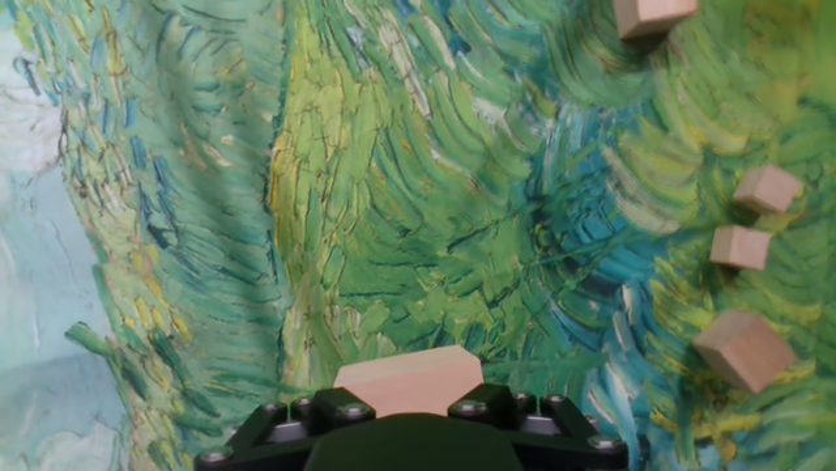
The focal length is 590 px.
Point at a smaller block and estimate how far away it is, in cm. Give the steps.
Pixel: (767, 189)
Opposite edges: (756, 210), (779, 169)
Size in the image = √((779 − 756)² + (210 − 169)²) = 47 px
Real size ≈ 2.4 cm
Distance from the camera = focal length × real size / size in the image = 590 × 2.4 / 47 = 30.1 cm
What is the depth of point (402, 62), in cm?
32.3
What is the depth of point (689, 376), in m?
0.325
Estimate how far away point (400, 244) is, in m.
0.321
